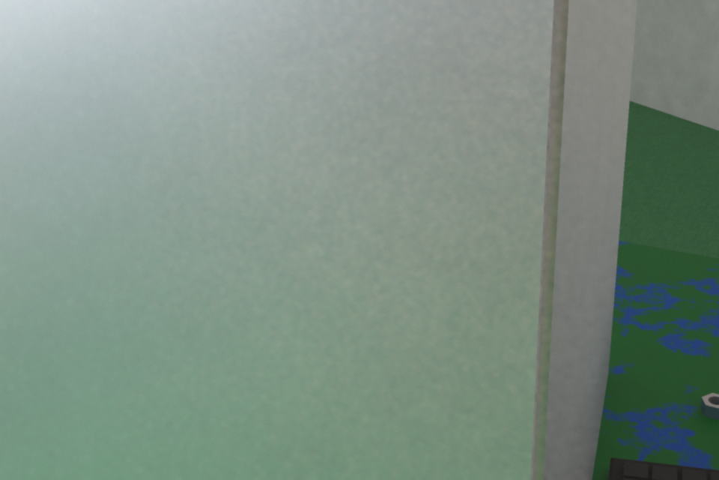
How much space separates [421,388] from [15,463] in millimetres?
167

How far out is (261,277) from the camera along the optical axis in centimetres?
38.7

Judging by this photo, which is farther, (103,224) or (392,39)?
(103,224)

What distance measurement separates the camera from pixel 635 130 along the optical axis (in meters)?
3.719

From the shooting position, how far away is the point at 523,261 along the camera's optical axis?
359 mm

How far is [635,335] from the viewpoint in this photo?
3.285 ft

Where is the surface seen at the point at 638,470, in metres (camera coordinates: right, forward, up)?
(0.188, 0.798, -0.156)

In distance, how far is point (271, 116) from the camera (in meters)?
0.362

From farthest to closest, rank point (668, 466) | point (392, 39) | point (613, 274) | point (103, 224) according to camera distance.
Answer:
1. point (613, 274)
2. point (668, 466)
3. point (103, 224)
4. point (392, 39)

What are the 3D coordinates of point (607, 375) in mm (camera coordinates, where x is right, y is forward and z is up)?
(193, 922, -105)

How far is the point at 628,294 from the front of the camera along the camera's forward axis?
1071 mm

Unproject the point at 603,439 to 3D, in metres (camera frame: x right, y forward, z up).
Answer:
(0.178, 0.862, -0.145)

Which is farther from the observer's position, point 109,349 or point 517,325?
point 109,349

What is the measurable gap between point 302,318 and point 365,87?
83 millimetres

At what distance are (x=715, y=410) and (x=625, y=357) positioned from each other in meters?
0.105

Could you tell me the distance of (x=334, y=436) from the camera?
405 millimetres

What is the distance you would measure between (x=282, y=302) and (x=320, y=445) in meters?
0.055

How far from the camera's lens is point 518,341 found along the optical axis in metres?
0.371

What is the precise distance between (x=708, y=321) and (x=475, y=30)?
29.50 inches

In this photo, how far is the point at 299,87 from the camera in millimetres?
356

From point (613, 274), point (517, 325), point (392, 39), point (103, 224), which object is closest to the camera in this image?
point (392, 39)

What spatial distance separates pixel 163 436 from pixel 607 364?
1.825 ft
